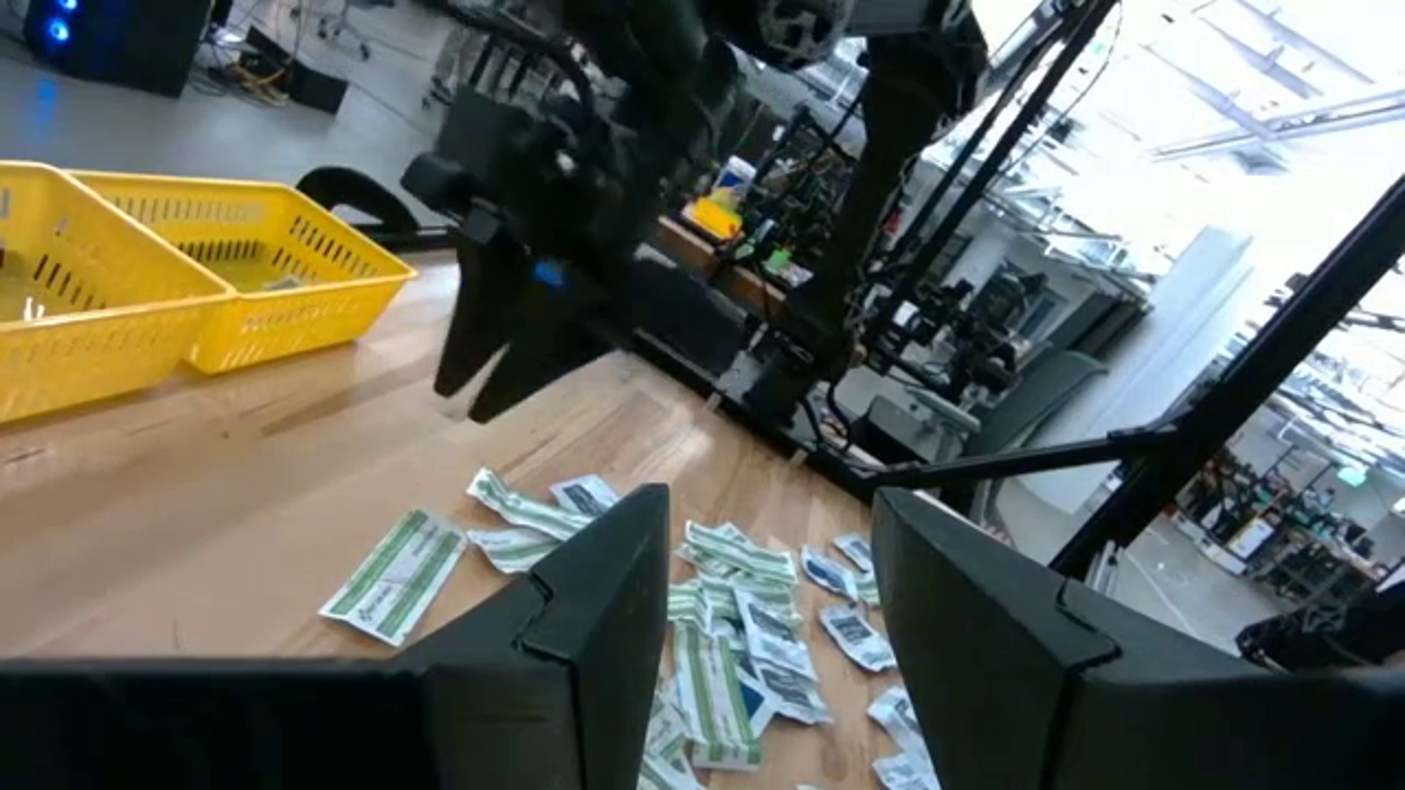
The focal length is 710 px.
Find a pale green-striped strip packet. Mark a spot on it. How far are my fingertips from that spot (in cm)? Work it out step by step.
Where the fingertips would meet: pixel (773, 526), depth ~ 11.0 cm
Pale green-striped strip packet: pixel (387, 593), depth ~ 30.7 cm
Forward = object depth - fingertip depth = 30.7 - 11.0 = 19.7 cm
Right of the fingertips ~ -14.8 cm
Down from the fingertips ~ 6.4 cm
Straight-line distance = sqrt(forward**2 + right**2 + down**2) = sqrt(19.7**2 + (-14.8)**2 + 6.4**2) = 25.5 cm
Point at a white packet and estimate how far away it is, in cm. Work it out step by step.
Position in the image: (861, 639)
Edge pixels: (830, 608), (886, 668)
Apparent size = sqrt((886 - 830)**2 + (668 - 608)**2) = 82 px
Actual size ~ 5.3 cm
Depth = focal length * actual size / apparent size = 710 * 5.3 / 82 = 45.9 cm
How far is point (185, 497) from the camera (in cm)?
29.1
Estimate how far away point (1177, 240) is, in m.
3.93
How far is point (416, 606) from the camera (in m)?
0.31
